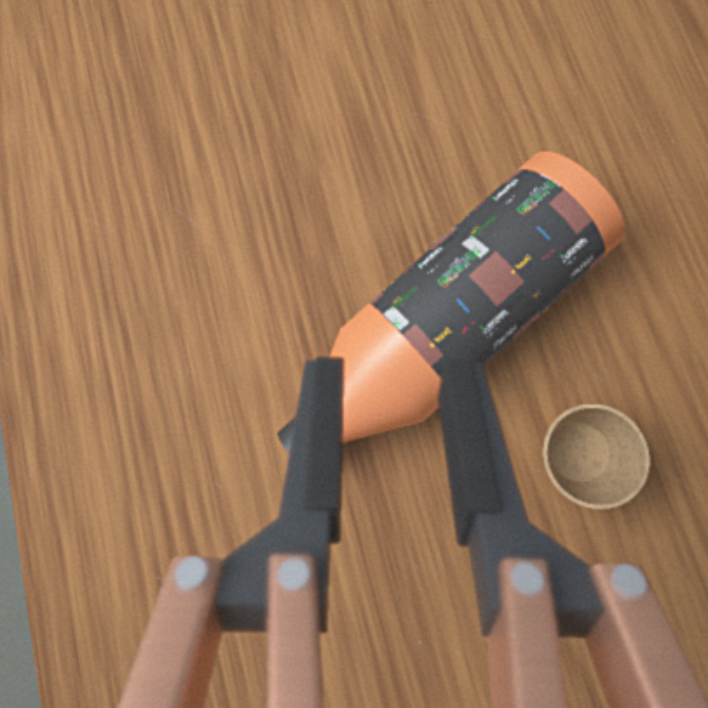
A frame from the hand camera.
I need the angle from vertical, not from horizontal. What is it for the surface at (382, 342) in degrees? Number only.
76
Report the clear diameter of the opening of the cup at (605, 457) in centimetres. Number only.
4.9
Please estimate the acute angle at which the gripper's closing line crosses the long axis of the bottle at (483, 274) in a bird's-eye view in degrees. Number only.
42
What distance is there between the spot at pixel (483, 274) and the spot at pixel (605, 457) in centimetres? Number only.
13.5
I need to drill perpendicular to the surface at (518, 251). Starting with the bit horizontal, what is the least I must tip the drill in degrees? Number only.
83
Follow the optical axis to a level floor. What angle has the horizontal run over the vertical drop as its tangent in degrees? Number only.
9
